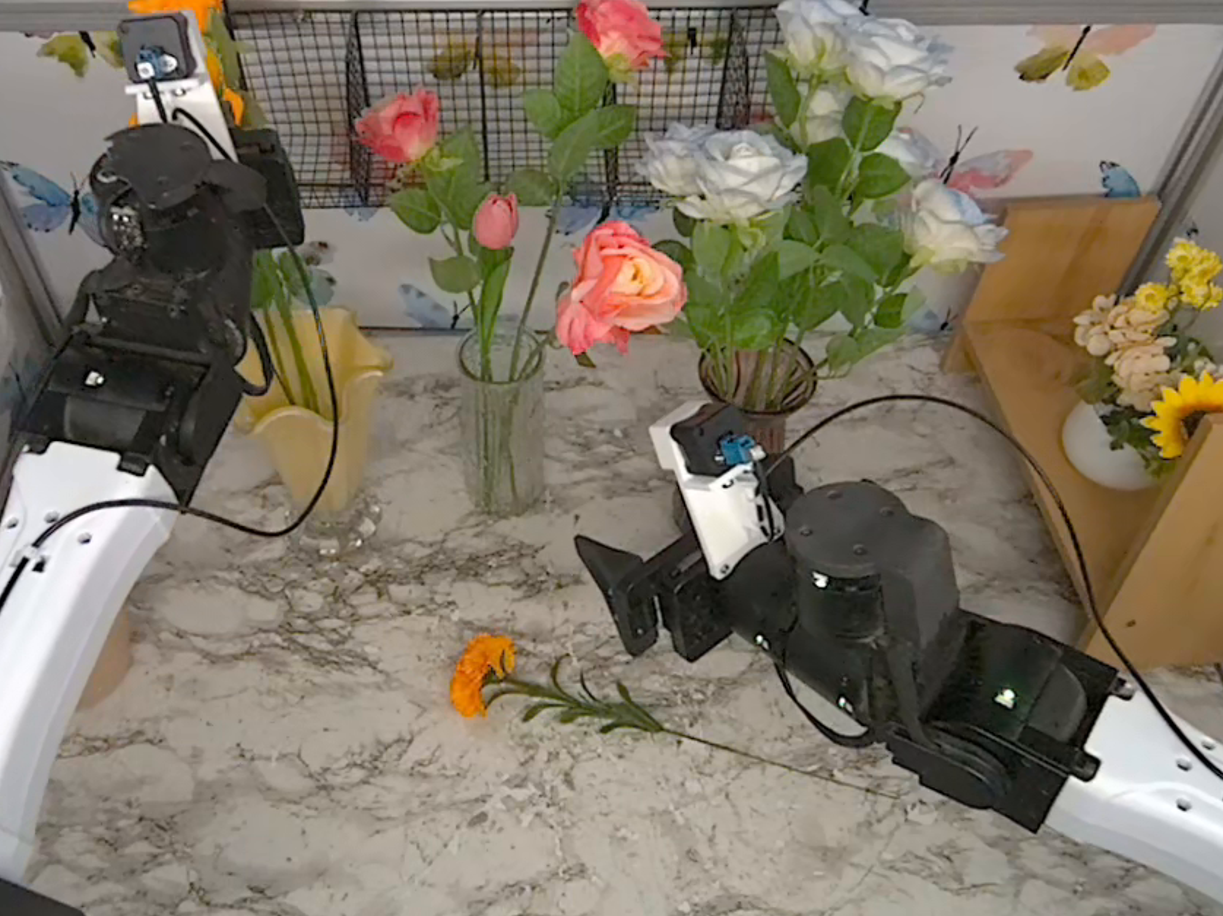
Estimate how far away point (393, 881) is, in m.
0.860
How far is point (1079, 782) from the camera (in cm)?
47.7
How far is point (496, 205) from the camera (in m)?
0.867
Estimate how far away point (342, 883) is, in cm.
86.1
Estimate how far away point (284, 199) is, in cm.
64.0
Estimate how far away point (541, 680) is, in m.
0.961
